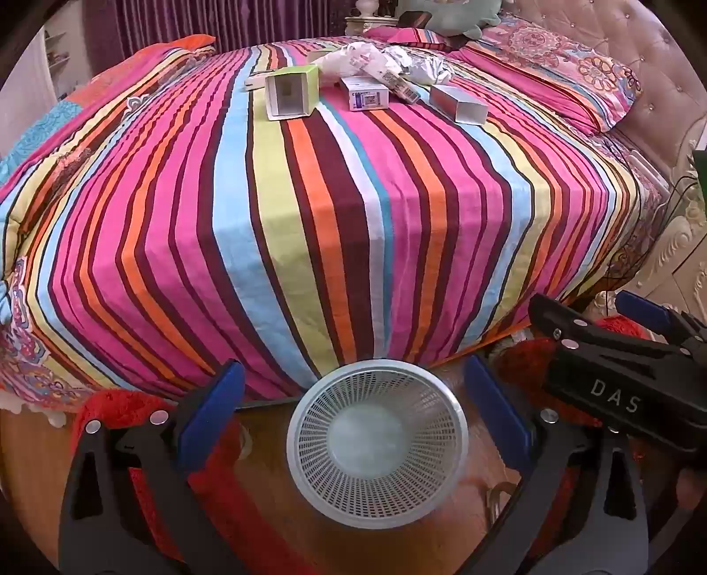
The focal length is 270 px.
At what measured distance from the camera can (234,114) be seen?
28.9 cm

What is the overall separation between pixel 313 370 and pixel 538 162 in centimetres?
40.4

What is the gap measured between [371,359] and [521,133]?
1.319ft

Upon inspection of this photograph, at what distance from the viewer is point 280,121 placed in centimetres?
26.3

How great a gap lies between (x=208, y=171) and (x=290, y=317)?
0.165 m

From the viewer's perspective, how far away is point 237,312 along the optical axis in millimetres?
244

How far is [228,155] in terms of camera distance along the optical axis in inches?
8.90

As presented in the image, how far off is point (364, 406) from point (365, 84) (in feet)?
1.652

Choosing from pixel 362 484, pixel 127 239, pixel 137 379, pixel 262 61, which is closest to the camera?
pixel 127 239

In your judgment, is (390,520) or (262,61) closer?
(390,520)

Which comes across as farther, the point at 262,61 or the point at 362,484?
the point at 262,61

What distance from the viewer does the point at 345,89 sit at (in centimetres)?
25.6

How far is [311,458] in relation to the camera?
35.6 centimetres

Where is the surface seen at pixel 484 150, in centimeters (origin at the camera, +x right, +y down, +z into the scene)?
(14.6, -15.4, 24.8)

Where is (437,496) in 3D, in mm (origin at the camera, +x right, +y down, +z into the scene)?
(120, 291, 292)

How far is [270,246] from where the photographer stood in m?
0.205

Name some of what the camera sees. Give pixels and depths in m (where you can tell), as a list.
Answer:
- bare mesh basket (336, 500)
- striped bedspread (309, 230): 0.205 m

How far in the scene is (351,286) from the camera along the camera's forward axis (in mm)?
256
